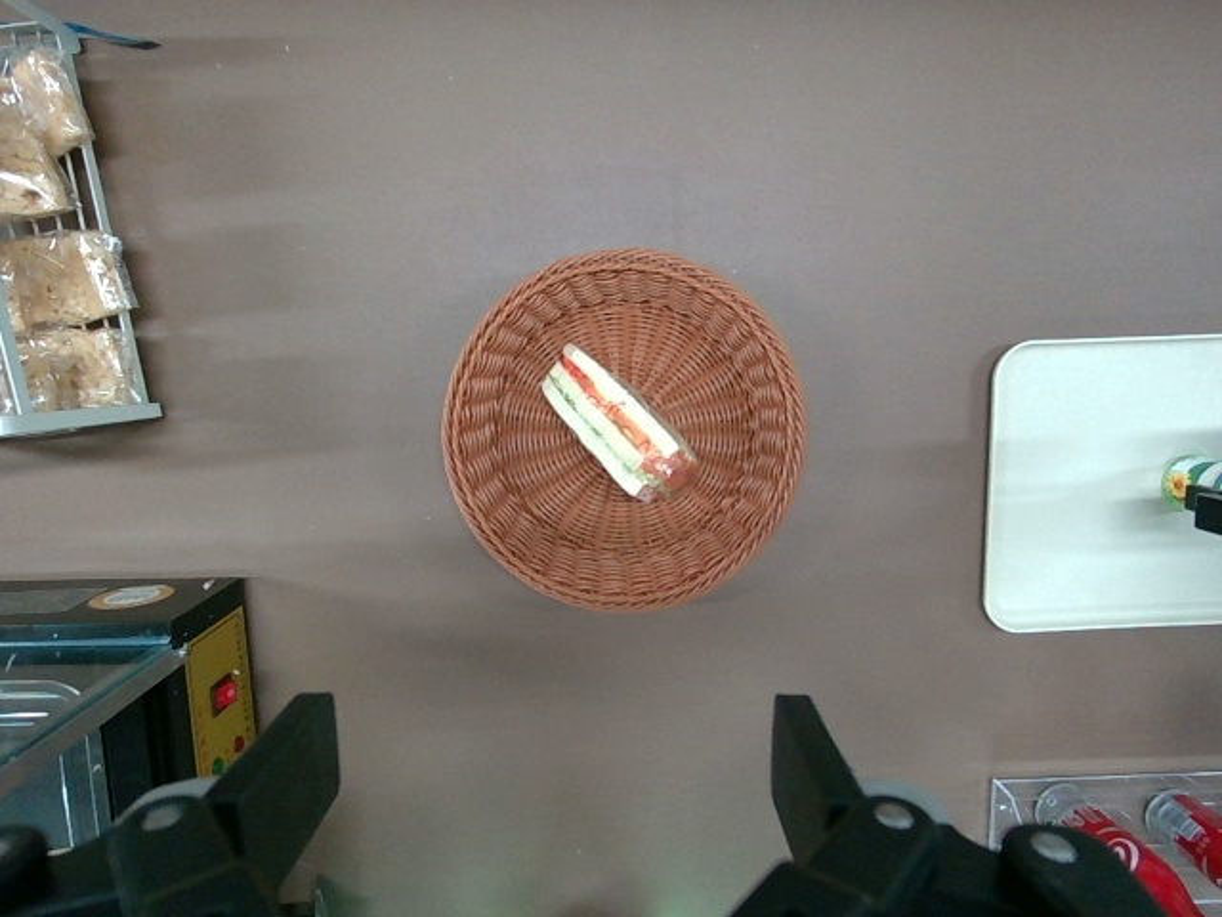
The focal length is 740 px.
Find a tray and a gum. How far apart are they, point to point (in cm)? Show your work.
Tray: pixel (1087, 480), depth ≈ 63.5 cm
Gum: pixel (1184, 480), depth ≈ 62.2 cm
Gap across the image ≈ 7.4 cm
Depth gap = 63.5 − 62.2 = 1.3 cm
Distance = √(gap across the image² + depth gap²) = √(7.4² + 1.3²) = 7.5 cm
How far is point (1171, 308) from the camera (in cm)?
61.4
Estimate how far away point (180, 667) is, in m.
0.544
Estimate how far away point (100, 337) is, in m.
0.563
